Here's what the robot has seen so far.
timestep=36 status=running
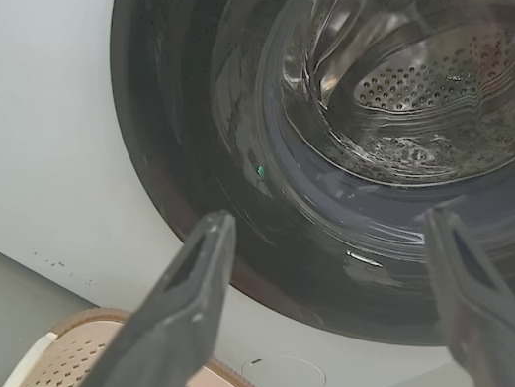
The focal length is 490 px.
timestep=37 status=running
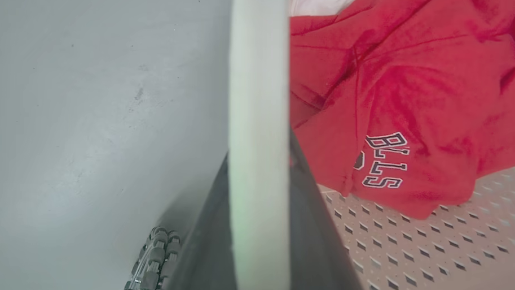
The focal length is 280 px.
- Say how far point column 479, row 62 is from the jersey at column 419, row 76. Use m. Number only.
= 0.046
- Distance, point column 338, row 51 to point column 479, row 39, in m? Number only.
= 0.110
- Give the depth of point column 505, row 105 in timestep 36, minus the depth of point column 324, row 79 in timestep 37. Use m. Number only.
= 0.185
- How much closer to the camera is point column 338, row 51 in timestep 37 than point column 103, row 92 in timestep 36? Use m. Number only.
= 0.203
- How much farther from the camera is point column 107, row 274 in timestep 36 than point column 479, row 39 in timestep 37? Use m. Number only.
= 0.386
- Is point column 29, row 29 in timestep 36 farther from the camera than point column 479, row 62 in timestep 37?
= Yes
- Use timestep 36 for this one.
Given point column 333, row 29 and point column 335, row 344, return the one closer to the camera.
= point column 333, row 29
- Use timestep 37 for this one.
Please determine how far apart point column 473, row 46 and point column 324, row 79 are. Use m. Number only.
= 0.115
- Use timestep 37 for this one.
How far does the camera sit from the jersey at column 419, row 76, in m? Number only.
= 0.199
